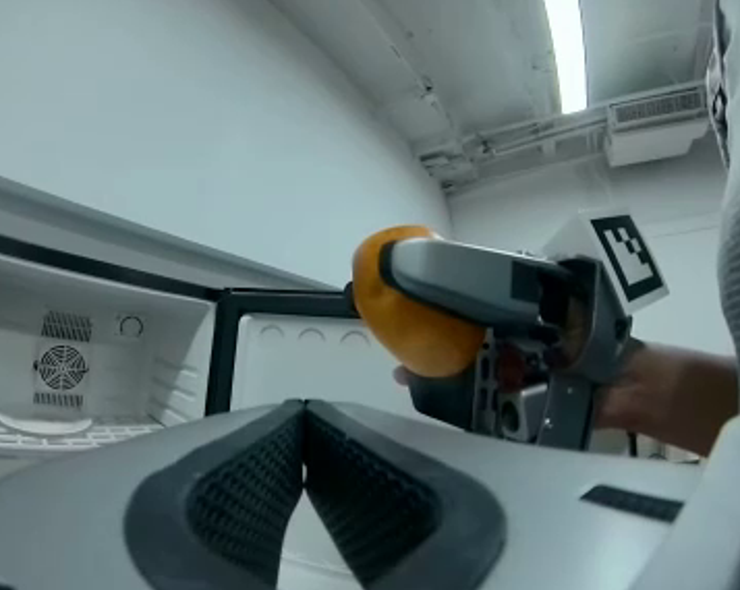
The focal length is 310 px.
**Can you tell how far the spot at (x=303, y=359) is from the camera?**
Approximately 42.8cm

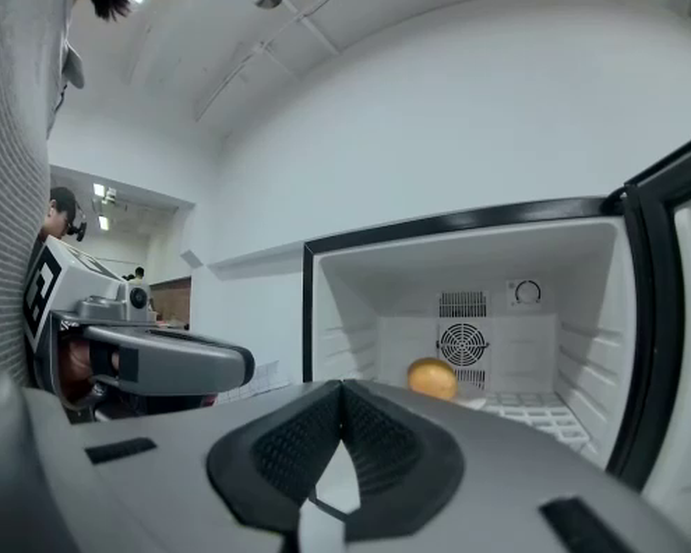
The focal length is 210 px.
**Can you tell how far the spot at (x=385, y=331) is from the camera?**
Approximately 44.6cm

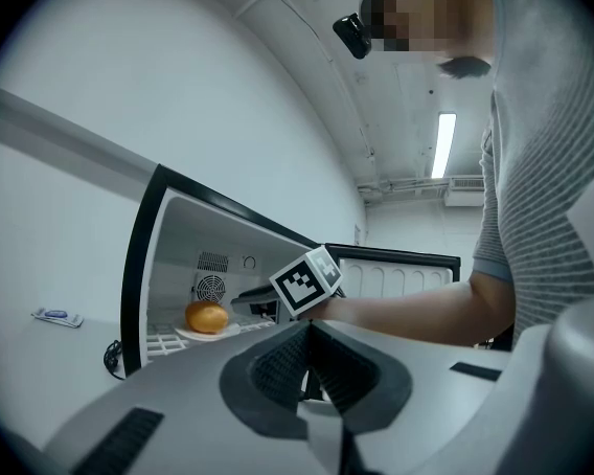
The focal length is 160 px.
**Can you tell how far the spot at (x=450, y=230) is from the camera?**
Approximately 232.2cm

